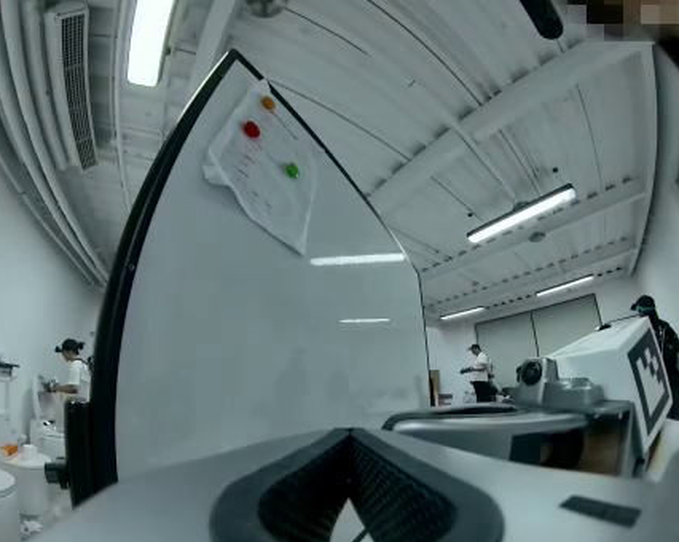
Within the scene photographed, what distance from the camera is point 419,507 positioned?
4.5 centimetres

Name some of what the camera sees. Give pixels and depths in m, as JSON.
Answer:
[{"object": "whiteboard", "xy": [270, 340], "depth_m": 0.298}]

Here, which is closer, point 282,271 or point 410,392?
point 282,271

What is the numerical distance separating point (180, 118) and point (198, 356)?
0.284 meters

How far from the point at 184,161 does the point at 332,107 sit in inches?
66.88

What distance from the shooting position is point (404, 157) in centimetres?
198.0

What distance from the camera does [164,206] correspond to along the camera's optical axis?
0.220 m

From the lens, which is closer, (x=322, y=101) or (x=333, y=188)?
(x=333, y=188)

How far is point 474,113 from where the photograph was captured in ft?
4.987

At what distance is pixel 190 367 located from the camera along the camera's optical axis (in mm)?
200

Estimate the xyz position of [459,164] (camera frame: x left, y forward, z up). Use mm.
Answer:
(-1044, 1973, 974)

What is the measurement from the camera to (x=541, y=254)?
3.127 metres

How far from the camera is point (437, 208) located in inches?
99.35

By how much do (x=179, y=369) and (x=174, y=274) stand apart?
0.091 metres

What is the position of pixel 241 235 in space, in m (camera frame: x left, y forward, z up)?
(0.125, 0.302, 0.048)

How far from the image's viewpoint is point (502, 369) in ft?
12.775

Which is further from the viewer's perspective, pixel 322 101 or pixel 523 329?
pixel 523 329

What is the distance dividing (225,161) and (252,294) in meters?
0.181
